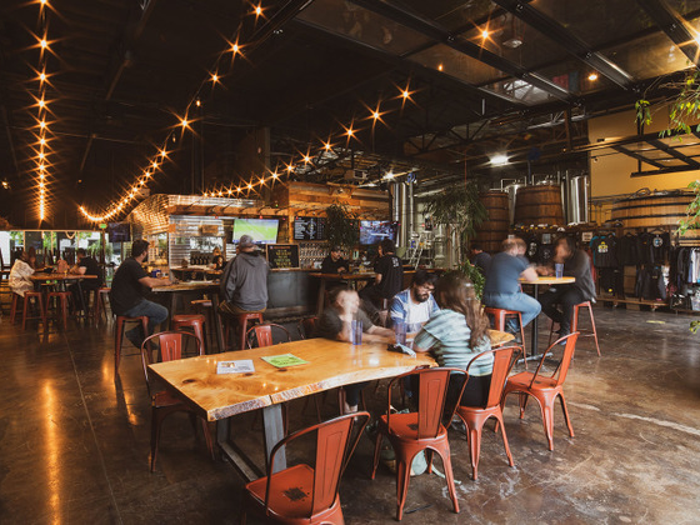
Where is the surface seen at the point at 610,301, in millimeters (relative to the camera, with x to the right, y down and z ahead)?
(6615, 1012, 11598)

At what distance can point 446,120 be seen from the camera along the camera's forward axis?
504 inches

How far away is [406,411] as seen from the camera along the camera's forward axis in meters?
3.04

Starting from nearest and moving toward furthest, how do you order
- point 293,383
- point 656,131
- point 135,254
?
1. point 293,383
2. point 135,254
3. point 656,131

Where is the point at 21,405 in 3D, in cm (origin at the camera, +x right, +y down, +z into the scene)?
(-329, 144, 388)

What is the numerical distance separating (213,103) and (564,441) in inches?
410

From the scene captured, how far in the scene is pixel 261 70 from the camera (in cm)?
927

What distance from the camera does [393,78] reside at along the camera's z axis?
941 centimetres

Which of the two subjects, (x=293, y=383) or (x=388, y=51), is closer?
(x=293, y=383)

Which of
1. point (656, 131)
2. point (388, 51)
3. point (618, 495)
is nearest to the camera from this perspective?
point (618, 495)

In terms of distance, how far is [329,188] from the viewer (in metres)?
12.1

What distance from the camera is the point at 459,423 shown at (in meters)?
3.83

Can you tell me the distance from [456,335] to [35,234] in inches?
679

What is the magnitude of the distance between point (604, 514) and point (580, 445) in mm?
956

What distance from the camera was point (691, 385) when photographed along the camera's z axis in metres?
5.10

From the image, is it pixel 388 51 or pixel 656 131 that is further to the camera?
pixel 656 131

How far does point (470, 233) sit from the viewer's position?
9.47 metres

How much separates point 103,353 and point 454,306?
5426mm

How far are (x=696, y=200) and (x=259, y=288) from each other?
15.4 feet

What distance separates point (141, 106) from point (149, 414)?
8.03m

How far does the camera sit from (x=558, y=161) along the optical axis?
47.2 ft

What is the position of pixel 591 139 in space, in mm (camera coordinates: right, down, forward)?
(6671, -3447, 12554)

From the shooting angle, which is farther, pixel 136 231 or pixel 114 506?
pixel 136 231
